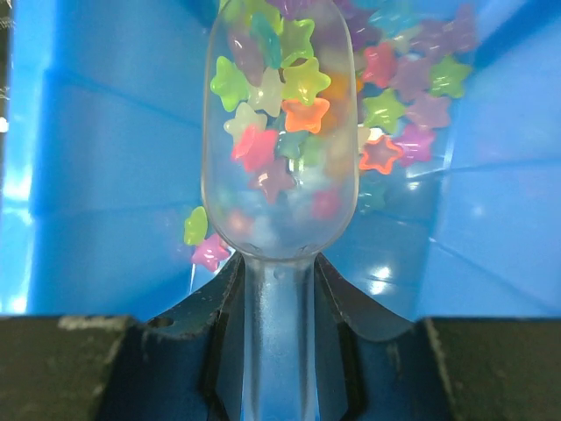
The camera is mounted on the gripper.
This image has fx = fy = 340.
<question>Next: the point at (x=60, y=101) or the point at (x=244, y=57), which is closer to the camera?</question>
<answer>The point at (x=60, y=101).</answer>
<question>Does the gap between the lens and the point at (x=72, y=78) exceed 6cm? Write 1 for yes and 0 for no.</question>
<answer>1</answer>
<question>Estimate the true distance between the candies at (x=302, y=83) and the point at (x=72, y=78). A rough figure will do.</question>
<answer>Approx. 8cm.</answer>
